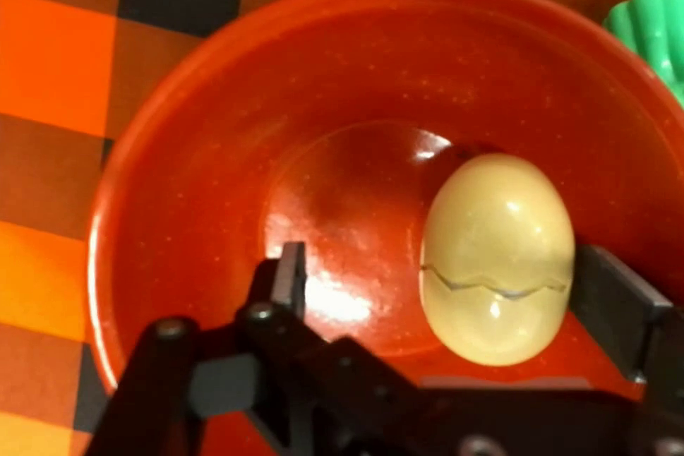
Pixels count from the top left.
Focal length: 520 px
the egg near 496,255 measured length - 6.2 centimetres.
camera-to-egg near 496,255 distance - 14.5 centimetres.
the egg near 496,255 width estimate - 4.3 centimetres.
